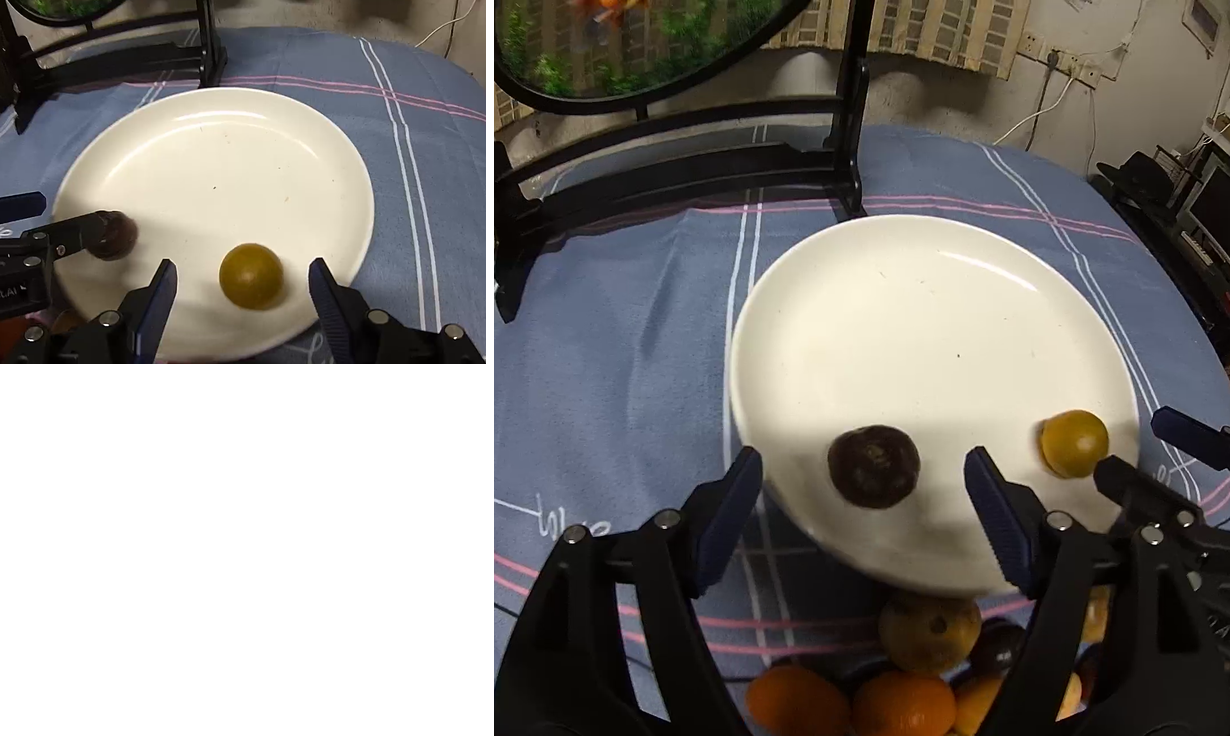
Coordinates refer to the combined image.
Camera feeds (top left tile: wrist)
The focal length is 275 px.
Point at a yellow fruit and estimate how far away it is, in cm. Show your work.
Location: (252, 275)
Endpoints: (219, 281), (284, 273)
Apparent size = sqrt((284 - 219)^2 + (281 - 273)^2) = 65 px
True size: about 3.7 cm
Distance = focal length * true size / apparent size = 275 * 3.7 / 65 = 15.7 cm
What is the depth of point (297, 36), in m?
0.401
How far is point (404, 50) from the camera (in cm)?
36.6
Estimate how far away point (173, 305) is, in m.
0.169
